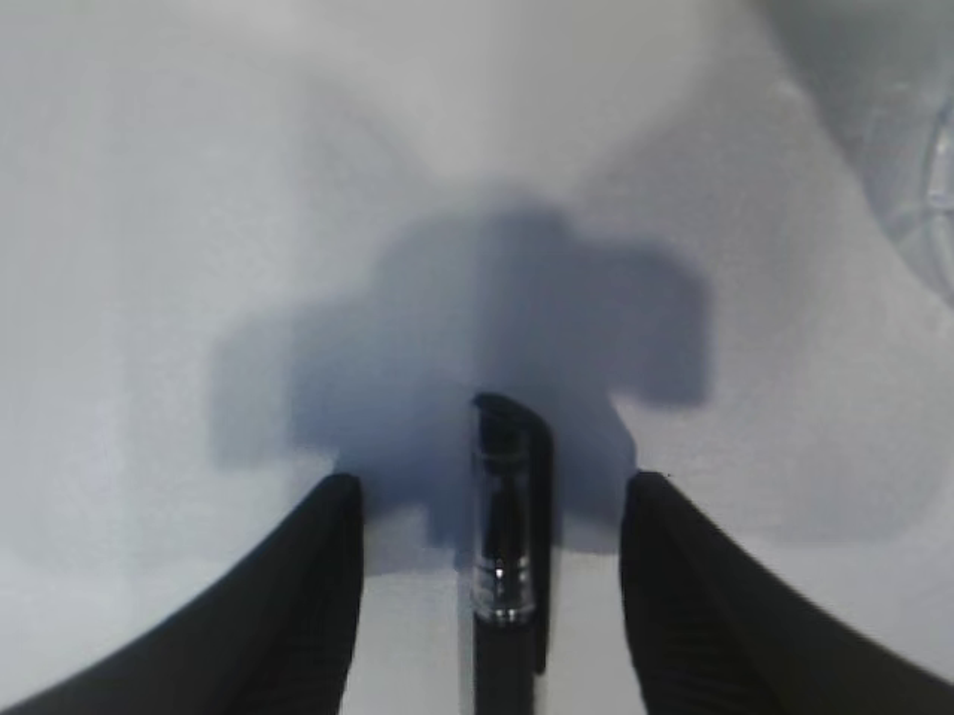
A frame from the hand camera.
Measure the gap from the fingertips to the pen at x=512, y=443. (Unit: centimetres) Approximately 1.7 centimetres
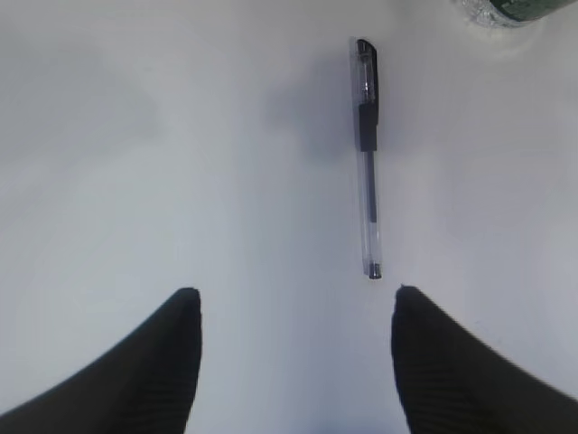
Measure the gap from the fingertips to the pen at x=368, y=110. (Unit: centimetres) Approximately 18.8 centimetres
